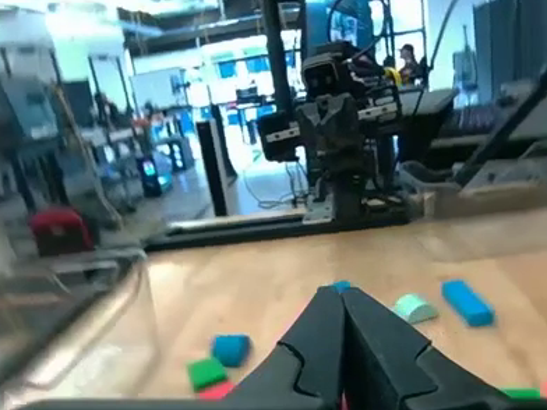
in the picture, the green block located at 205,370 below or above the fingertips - below
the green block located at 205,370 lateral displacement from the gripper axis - 9.2 centimetres to the left
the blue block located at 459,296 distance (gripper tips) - 39.2 centimetres
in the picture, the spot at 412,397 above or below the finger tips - below
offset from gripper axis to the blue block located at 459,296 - 15.6 centimetres to the right and 16.2 centimetres down
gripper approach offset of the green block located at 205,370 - 23.6 centimetres
